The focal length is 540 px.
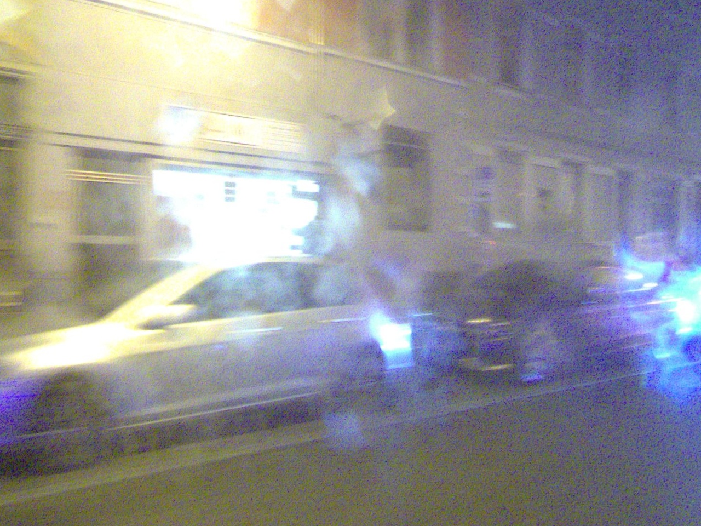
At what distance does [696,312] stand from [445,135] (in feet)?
18.4

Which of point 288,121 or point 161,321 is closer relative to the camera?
point 161,321

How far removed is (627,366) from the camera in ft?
25.3

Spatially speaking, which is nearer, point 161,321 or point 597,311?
point 161,321

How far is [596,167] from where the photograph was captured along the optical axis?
1614cm

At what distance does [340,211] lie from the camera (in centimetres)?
1054

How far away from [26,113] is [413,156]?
9.06m

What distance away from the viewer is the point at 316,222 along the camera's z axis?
10845 millimetres

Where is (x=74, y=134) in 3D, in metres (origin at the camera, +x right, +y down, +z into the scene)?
(-4.15, -1.86, 7.63)

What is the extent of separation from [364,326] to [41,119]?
5.78 m

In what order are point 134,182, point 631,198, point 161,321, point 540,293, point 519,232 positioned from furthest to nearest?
point 631,198
point 519,232
point 134,182
point 540,293
point 161,321

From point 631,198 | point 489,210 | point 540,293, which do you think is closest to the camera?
point 540,293

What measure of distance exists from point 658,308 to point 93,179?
27.9ft

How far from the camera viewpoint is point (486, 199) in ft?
38.8

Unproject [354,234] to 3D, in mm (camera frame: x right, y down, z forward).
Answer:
(51, -547, 10752)

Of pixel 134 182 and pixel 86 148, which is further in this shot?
pixel 134 182

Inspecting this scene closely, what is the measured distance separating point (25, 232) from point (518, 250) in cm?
1123

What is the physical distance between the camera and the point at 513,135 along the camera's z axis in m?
13.9

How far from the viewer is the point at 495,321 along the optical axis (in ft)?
21.2

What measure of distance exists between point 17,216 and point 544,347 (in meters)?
7.31

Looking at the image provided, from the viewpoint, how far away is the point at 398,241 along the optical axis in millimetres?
11511

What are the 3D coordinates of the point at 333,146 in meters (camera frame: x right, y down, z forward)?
(-0.35, -2.20, 10.50)

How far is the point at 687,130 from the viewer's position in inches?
766
